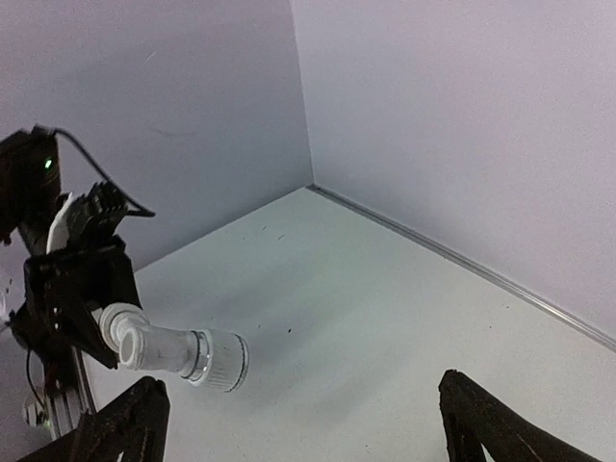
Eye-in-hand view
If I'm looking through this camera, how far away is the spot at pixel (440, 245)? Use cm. About 67.8 cm
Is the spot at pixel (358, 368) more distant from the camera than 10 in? Yes
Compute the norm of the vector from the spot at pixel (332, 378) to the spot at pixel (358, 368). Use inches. About 1.7 in
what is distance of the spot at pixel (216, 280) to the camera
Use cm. About 67.3 cm
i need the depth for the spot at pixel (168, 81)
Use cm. About 62.8 cm
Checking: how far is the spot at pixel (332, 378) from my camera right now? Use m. About 0.459 m
